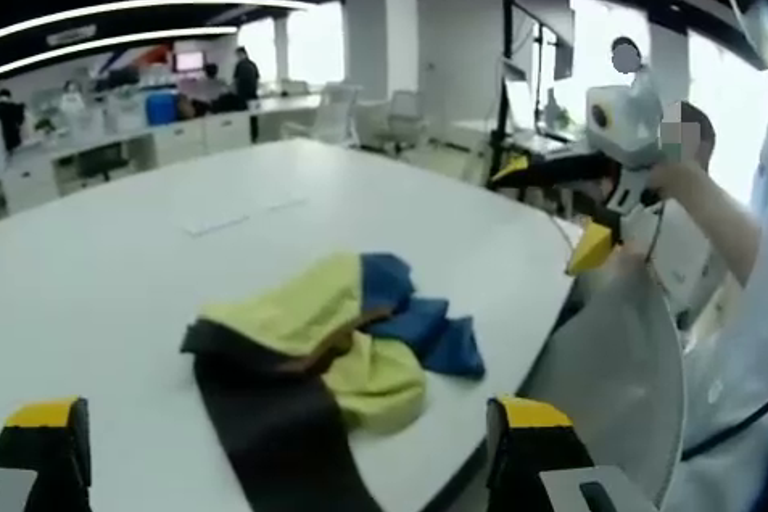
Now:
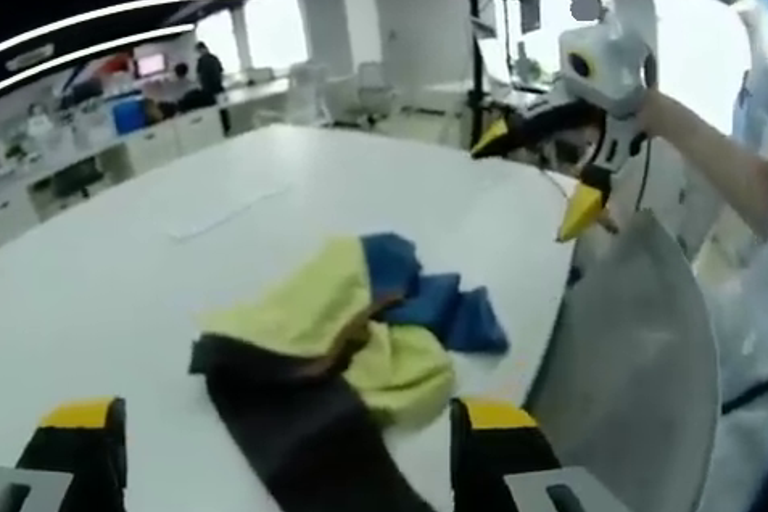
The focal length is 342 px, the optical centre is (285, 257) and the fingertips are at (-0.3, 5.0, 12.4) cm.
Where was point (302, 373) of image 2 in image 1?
[283, 369]
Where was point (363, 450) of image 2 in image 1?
[326, 447]
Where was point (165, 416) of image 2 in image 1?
[150, 388]
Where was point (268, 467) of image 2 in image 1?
[237, 450]
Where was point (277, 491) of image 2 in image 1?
[241, 473]
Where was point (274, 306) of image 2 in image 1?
[269, 305]
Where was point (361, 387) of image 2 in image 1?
[336, 389]
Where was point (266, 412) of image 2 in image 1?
[244, 399]
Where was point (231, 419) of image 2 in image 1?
[210, 400]
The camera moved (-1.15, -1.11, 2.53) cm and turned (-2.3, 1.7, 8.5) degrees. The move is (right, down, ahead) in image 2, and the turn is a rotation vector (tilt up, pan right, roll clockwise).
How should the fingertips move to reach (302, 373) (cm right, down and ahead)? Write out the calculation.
Match in image 1: (283, 369)
Lens distortion: too large to triangulate
Depth by eye ≈ 30.1 cm
Right of the camera ≈ 1.6 cm
Down from the camera ≈ 10.7 cm
From the fingertips = (right, down, depth) - fingertips = (1.6, 10.7, 30.1) - (-0.3, 5.0, 12.4) = (1.9, 5.7, 17.7) cm
Would closing now pinch that exact spot? no
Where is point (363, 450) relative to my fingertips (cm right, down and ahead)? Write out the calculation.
Match in image 1: (326, 447)
Lens distortion: too large to triangulate
Depth by eye ≈ 24.0 cm
Right of the camera ≈ 6.3 cm
Down from the camera ≈ 15.5 cm
From the fingertips = (right, down, depth) - fingertips = (6.3, 15.5, 24.0) - (-0.3, 5.0, 12.4) = (6.6, 10.5, 11.6) cm
Would closing now pinch that exact spot? no
